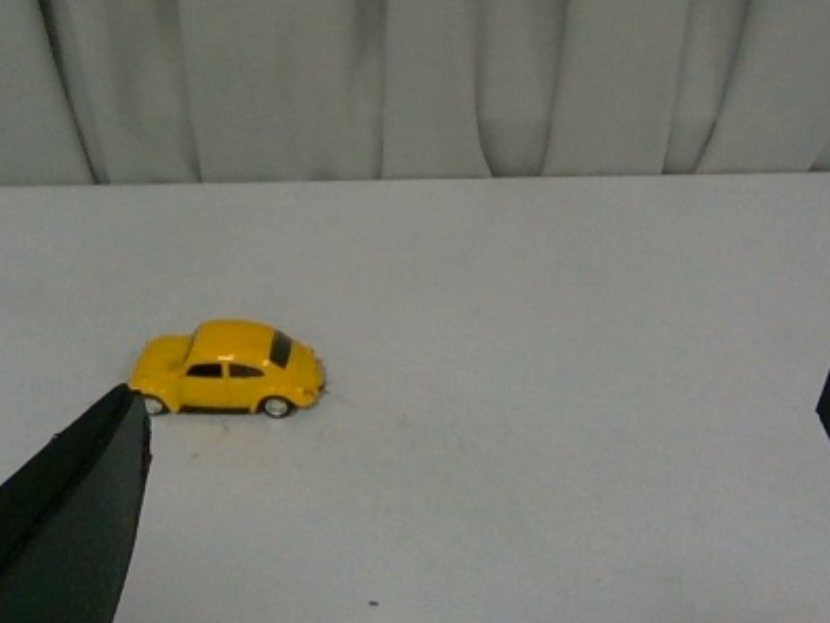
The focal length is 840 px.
Operator: Set the gripper width for the car located at (239, 363): how wide is it? Reply in plain English.
Robot: The car located at (239, 363) is approximately 0.046 metres in width.
Operator: From this vantage point, how far off is the car located at (239, 363)? Reply in plain English.
Robot: Looking through the camera, the car located at (239, 363) is about 0.412 metres away.
Operator: The car located at (239, 363): how long? Reply in plain English.
Robot: The length of the car located at (239, 363) is about 0.096 metres.
